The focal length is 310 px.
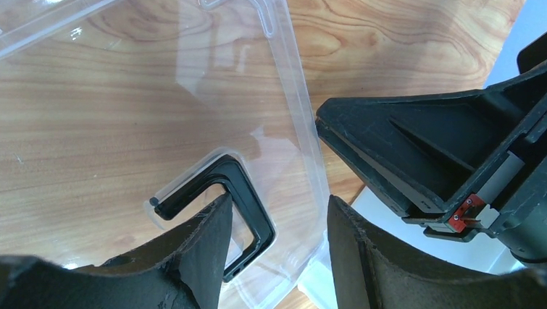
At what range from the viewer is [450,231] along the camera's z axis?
151 mm

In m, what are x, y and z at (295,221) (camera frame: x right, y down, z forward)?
(0.017, 0.051, 0.237)

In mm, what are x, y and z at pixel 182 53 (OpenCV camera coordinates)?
(-36, -40, 126)

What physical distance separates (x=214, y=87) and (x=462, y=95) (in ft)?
0.395

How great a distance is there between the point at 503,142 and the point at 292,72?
105 millimetres

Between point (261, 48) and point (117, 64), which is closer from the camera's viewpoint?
point (117, 64)

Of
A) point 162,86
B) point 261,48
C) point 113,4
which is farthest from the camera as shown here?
point 261,48

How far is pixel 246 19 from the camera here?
0.137m

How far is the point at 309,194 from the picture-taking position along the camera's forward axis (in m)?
0.232

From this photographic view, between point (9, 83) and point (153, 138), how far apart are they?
50 mm

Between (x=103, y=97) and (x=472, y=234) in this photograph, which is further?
(x=472, y=234)

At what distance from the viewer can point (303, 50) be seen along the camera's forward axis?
0.543 feet

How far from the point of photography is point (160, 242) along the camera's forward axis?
0.088 metres

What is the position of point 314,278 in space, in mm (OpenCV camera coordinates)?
(35, 108, 269)

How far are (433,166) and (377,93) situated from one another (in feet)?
0.303

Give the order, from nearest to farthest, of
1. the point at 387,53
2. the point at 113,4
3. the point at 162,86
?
the point at 113,4 → the point at 162,86 → the point at 387,53

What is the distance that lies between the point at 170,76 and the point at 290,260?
18.9cm

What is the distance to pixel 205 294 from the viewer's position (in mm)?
96

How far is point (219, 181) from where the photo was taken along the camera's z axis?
155mm

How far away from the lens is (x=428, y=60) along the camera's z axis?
0.259 meters

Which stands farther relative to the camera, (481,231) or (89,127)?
(481,231)

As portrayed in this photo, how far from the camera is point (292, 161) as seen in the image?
20.2 cm

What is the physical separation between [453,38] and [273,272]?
0.251m
